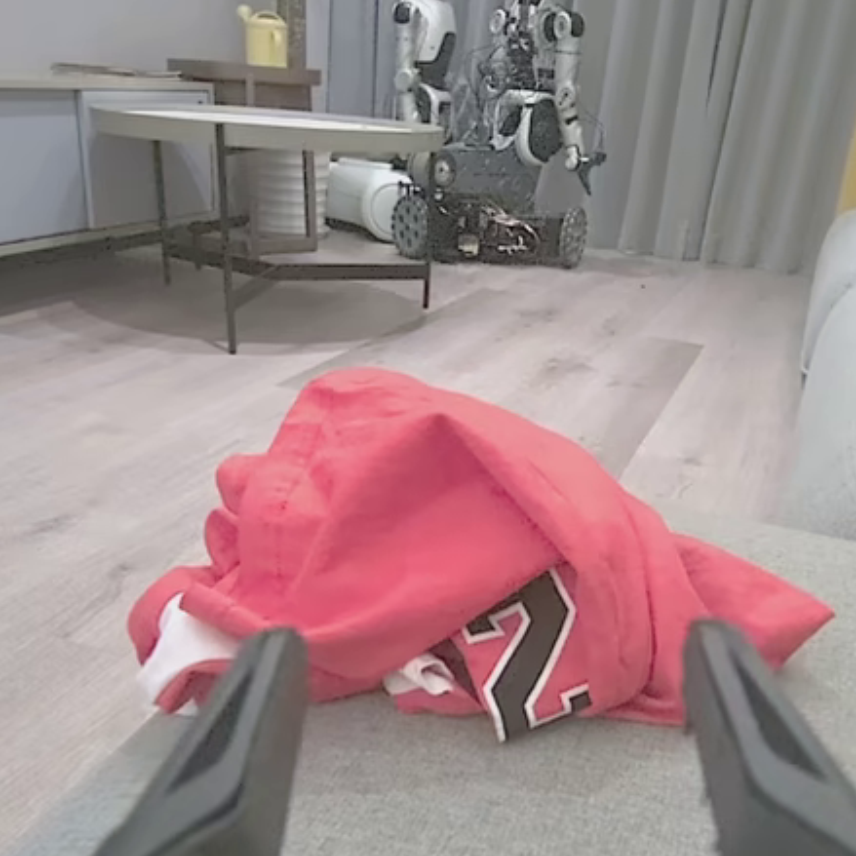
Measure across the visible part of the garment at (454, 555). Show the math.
Physical span ≈ 23.9 cm
Endpoints: (204, 534), (796, 585)
Span in the image = √((796 − 204)² + (585 − 534)²) = 594 px
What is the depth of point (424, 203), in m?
3.233
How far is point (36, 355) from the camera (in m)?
1.954
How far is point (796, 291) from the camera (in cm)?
332.9
